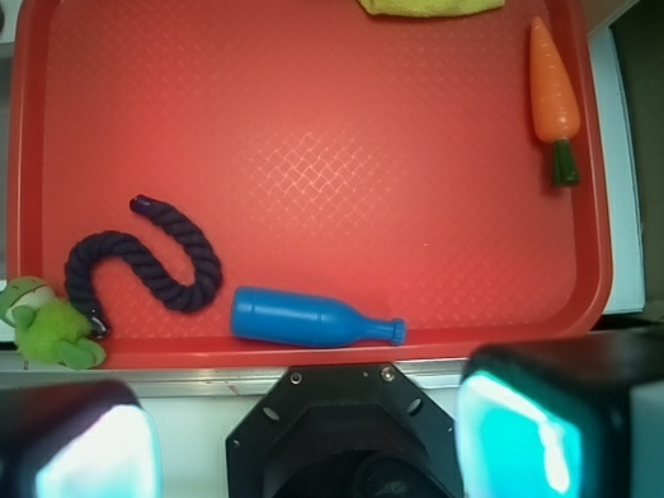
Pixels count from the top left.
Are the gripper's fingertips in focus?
No, the fingertips at the bottom look blurry.
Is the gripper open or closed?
It is open.
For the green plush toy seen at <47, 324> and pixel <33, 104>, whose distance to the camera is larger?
Pixel <33, 104> is further.
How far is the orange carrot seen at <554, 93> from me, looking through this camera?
Looks like 27.1 cm.
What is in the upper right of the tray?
It is an orange toy carrot with a green top.
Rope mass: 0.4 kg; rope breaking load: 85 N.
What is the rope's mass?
0.4 kg
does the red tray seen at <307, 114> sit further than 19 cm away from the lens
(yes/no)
yes
